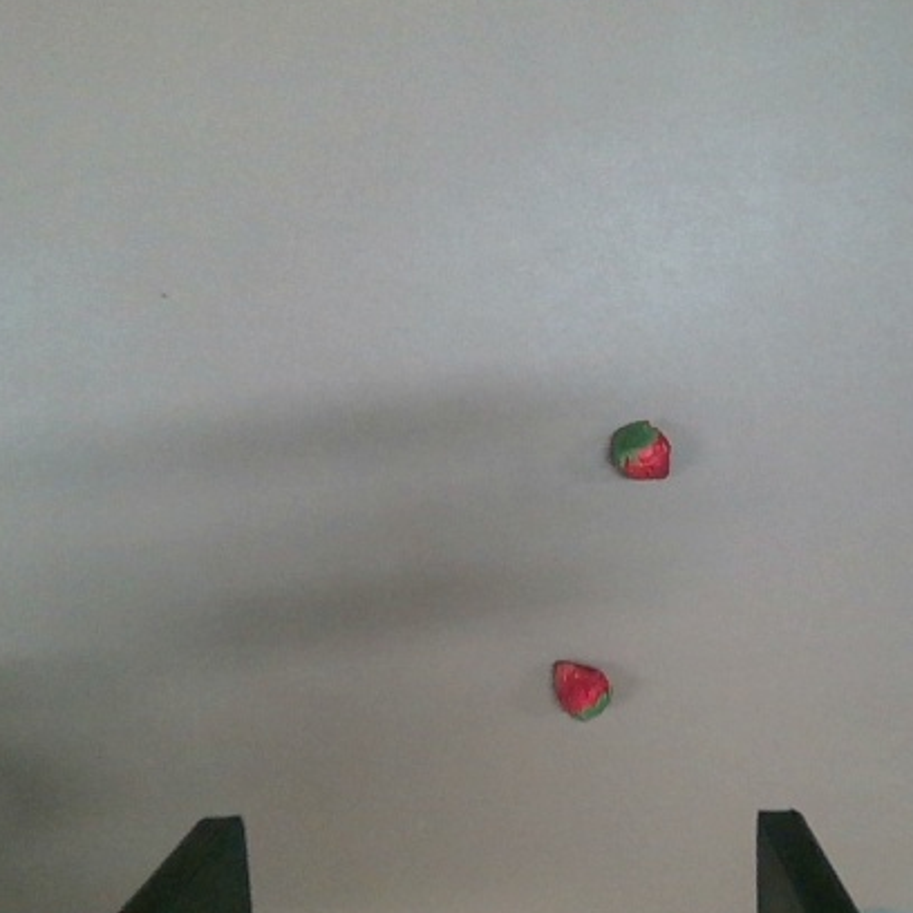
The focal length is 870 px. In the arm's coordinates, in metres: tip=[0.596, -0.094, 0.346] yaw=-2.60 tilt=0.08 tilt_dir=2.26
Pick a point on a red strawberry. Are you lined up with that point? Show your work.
Red strawberry: pixel (636, 446)
Spot straight below the gripper: (528, 496)
Gap right in the image ~ 0.061 m
Gap up in the image ~ 0.030 m
Image right, in the arm's axes = (cos(yaw), sin(yaw)) = (cos(-2.60), sin(-2.60)) = (-0.857, -0.516)
Image up, in the arm's axes = (-sin(yaw), cos(yaw)) = (0.516, -0.857)
Move = gap right * image right + gap up * image up = 0.061 * (-0.857, -0.516) + 0.030 * (0.516, -0.857) = (-0.037, -0.057) m
Goal = tip + move = (0.596, -0.094) + (-0.037, -0.057) = (0.559, -0.151) m
Distance to move = sqrt((-0.037)**2 + (-0.057)**2) = 0.068 m
Lined up (within 0.02 m)? 0.068 >= 0.02, so no
